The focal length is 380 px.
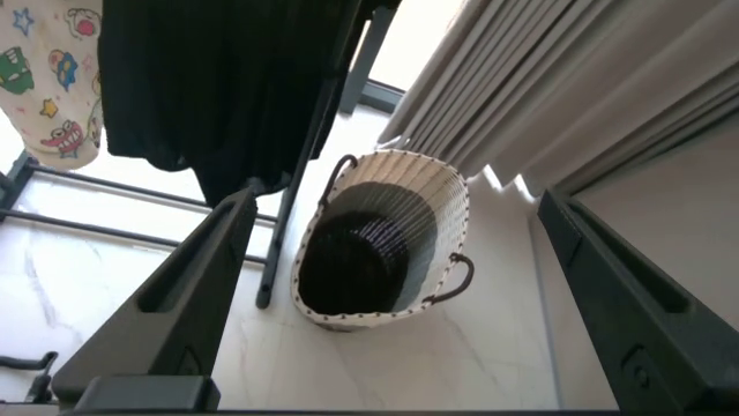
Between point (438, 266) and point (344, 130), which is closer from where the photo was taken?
point (438, 266)

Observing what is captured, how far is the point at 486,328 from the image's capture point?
1622mm

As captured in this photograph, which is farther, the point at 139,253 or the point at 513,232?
the point at 513,232

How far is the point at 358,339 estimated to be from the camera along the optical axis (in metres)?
1.430

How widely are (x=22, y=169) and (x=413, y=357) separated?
1604mm

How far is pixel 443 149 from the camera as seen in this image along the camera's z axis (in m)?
1.715

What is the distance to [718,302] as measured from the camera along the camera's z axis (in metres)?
1.158

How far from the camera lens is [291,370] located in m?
1.315

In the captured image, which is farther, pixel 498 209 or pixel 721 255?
pixel 498 209

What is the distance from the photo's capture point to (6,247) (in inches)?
46.97

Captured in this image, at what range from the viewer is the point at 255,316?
1.358 meters

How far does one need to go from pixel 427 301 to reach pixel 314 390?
1.963ft

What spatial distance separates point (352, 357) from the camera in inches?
55.09

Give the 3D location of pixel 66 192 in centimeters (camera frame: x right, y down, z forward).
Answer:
(-111.7, -6.3, 135.3)

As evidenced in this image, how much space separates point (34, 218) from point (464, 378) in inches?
66.65

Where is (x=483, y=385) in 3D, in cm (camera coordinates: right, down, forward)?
(46.7, 71.6, 150.9)

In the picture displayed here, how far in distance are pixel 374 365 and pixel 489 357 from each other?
1.682 ft

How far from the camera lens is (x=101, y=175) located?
4.638ft

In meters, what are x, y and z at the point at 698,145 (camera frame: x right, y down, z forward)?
(1.241, -0.243, 1.385)

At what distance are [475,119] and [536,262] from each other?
0.818 meters

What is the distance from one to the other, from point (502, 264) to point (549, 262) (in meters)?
0.231
